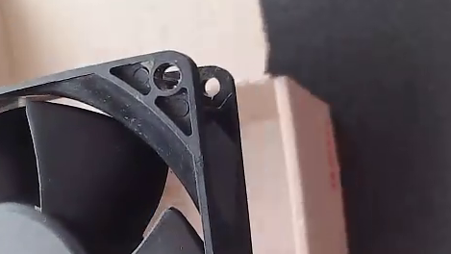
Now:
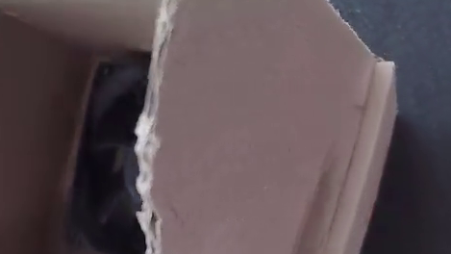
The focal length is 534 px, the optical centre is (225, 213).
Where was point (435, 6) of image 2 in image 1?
[352, 29]
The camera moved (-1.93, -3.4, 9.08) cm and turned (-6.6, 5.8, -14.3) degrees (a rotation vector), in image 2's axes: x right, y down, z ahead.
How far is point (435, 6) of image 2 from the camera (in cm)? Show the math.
In image 1: (352, 29)
Lens distortion: too large to triangulate
Depth by eye ≈ 22.1 cm
